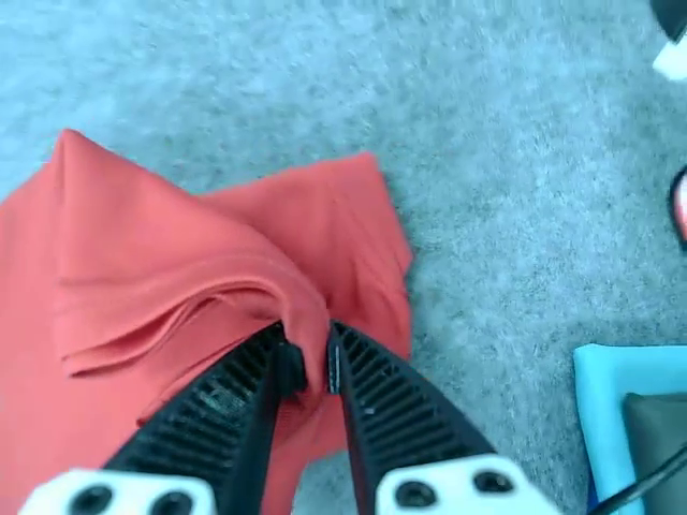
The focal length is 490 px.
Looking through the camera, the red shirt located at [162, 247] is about 15.0cm away.
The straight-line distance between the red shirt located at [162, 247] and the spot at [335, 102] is 12.3cm.
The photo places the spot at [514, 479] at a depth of 7.4cm.
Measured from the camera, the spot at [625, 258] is 24.8cm away.
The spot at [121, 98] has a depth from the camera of 22.3cm.
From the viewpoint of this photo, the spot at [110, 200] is 15.2cm away.
